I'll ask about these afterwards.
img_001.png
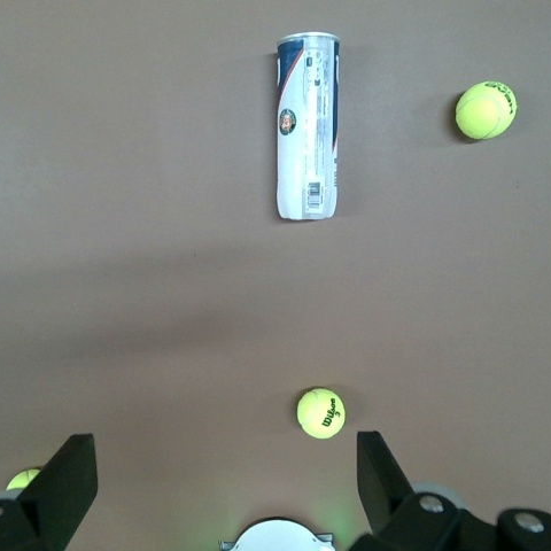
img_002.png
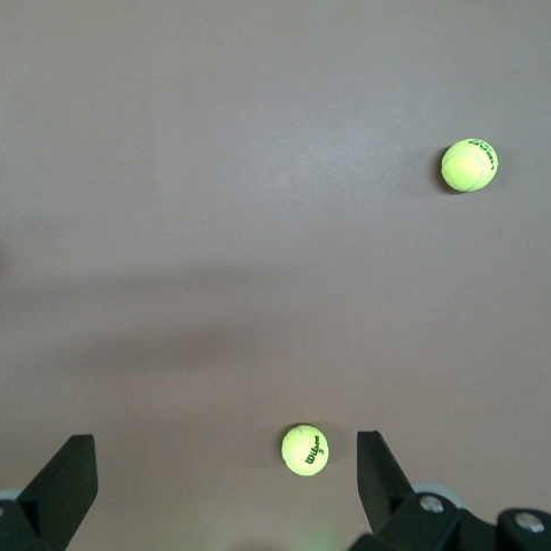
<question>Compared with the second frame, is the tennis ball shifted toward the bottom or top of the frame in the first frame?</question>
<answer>Top</answer>
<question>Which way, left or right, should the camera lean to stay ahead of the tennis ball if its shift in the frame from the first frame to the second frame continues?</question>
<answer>Left</answer>
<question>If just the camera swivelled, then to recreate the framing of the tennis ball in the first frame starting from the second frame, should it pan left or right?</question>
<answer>Left</answer>
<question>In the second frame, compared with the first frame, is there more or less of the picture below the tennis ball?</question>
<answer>Less</answer>
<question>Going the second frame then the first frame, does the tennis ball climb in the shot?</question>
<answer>Yes</answer>
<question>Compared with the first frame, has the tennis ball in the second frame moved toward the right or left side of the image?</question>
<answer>Left</answer>
